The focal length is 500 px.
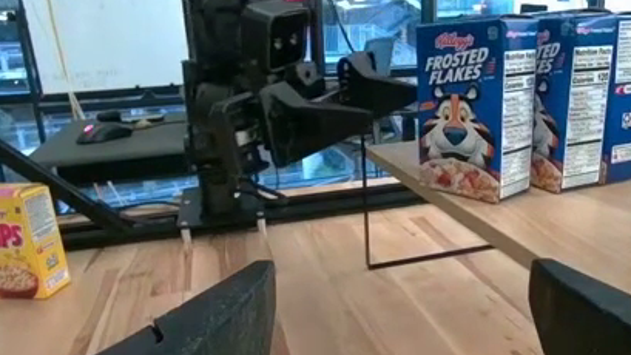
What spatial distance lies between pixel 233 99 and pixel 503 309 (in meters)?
0.33

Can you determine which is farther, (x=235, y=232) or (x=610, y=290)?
(x=235, y=232)

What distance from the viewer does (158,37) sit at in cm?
309.8

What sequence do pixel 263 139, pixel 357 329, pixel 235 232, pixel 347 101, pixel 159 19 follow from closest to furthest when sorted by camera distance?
pixel 263 139, pixel 347 101, pixel 357 329, pixel 235 232, pixel 159 19

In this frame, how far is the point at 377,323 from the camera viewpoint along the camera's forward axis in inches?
18.58

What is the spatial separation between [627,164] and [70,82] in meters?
3.21

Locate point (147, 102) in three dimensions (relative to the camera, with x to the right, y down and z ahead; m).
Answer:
(-1.022, -0.457, 3.189)

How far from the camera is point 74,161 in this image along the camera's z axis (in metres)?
1.06

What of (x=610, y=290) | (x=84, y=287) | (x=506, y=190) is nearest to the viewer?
(x=610, y=290)

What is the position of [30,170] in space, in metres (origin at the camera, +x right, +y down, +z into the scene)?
(-0.368, -0.008, 0.681)

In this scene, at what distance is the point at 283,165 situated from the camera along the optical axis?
37.4 centimetres

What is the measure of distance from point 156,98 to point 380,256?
2.84 meters

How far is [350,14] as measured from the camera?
349.2cm

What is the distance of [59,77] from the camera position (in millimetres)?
3053

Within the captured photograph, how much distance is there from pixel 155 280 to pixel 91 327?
10.5cm

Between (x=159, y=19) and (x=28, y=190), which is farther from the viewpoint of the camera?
(x=159, y=19)

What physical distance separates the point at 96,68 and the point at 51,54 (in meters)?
0.24

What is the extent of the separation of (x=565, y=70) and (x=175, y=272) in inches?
19.24

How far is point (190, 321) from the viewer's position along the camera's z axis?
7.7cm

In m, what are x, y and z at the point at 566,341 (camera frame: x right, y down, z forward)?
(0.045, 0.029, 0.085)

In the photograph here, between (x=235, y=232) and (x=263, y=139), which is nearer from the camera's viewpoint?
(x=263, y=139)

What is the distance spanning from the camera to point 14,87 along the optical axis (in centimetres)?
332.3

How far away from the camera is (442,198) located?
0.36m
